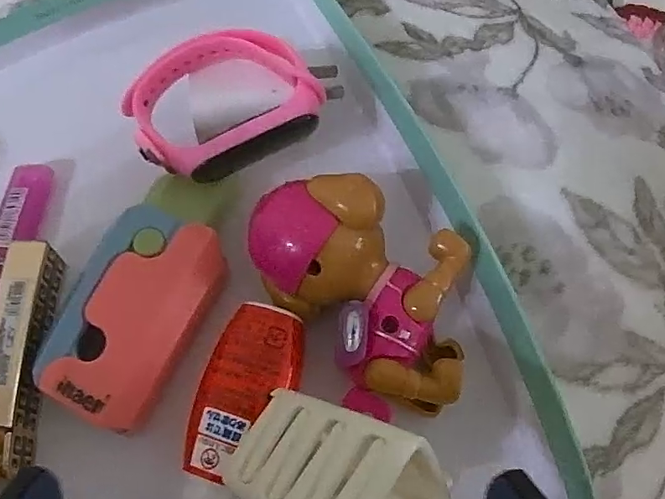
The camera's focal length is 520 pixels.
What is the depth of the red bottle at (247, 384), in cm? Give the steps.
Physical size ≈ 5.3 cm
Opposite edges: (202, 478), (284, 309)
Size in pixels = sqrt((284 - 202)^2 + (478 - 309)^2) = 188 px
Depth = focal length * physical size / size in pixels = 520 * 5.3 / 188 = 14.7 cm
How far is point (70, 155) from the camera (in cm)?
20.0
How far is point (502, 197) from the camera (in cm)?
18.1
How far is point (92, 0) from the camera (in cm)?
21.3
